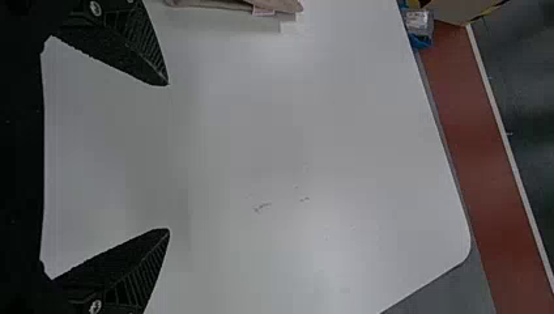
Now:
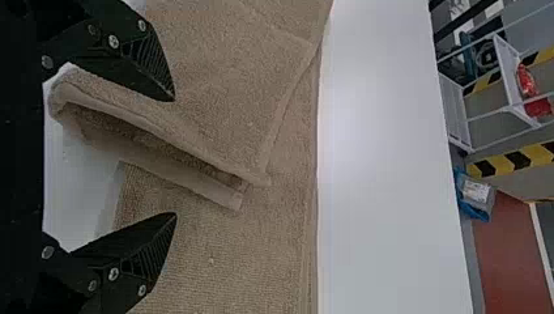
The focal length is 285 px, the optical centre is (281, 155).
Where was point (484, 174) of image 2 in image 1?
[422, 4]
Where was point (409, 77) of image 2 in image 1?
out of view
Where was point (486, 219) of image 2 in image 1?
[429, 44]
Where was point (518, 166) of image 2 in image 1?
out of view
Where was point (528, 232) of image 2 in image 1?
[467, 52]
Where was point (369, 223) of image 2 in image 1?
out of view
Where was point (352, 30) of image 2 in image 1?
out of view
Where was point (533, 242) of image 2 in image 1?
[472, 59]
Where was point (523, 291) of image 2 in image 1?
[466, 99]
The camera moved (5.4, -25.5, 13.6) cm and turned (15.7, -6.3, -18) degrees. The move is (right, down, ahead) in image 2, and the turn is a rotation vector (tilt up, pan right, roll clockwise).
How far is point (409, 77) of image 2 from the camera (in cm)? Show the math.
In image 1: out of view, so can't triangulate
Depth by eye ≈ 44.5 cm
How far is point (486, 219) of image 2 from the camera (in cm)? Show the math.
In image 1: (429, 44)
Lens distortion: small
Corrected for the turn = (429, 44) rotated by (-15.7, 6.3, 18) degrees = (479, 177)
Parallax in y = 177 - 219 = -42 px
Pixels from centre = 177 - 155 = 22 px
Depth = (focal length * move down - pixels from centre * move ahead) / parallax = (285 * (-25.5) - 22 * 13.6) / (-42) = (-7267.5 - 299.2) / (-42) = -7566.7 / (-42) = 180.2 cm
